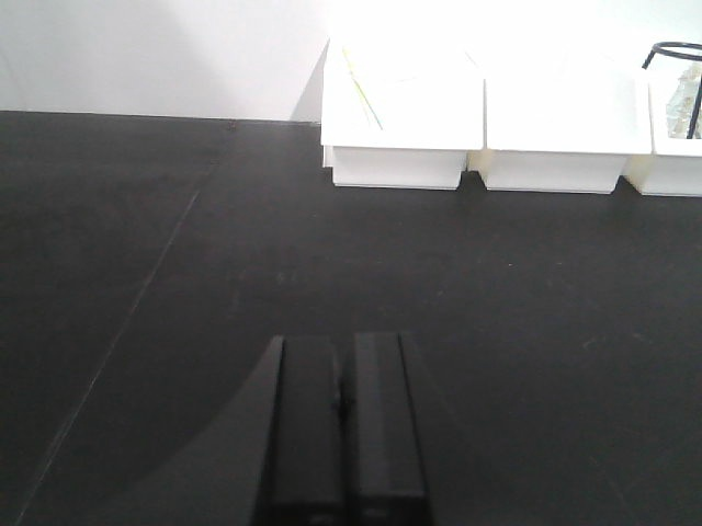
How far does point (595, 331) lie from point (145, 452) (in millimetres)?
295

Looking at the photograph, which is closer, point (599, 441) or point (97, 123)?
point (599, 441)

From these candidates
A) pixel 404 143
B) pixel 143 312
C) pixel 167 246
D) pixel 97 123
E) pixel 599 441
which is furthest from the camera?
pixel 97 123

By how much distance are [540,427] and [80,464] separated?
0.796 feet

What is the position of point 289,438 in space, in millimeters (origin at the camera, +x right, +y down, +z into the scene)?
(-8, 30, 83)

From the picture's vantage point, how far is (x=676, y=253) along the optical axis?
0.472m

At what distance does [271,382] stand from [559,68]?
700mm

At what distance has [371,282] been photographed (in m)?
0.414

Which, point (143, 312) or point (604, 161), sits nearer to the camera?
point (143, 312)

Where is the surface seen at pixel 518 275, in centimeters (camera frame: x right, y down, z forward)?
(14.0, 2.8, 43.0)

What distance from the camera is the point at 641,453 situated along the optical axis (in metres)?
0.292

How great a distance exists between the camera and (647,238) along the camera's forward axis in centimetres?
49.1

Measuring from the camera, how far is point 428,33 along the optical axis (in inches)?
27.01

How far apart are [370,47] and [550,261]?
0.360 metres

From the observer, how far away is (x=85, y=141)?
2.127 feet

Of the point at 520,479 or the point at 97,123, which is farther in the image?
the point at 97,123

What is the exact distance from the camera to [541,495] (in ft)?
0.891

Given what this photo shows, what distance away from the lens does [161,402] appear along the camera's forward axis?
0.309 metres

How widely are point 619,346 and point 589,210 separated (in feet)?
0.666

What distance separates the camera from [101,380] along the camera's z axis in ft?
1.057

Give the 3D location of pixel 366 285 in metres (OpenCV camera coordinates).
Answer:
(0.020, 0.035, 0.411)

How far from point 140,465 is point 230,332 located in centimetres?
10.4

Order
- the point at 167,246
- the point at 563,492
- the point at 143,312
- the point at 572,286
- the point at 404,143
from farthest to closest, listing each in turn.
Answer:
the point at 404,143 → the point at 167,246 → the point at 572,286 → the point at 143,312 → the point at 563,492
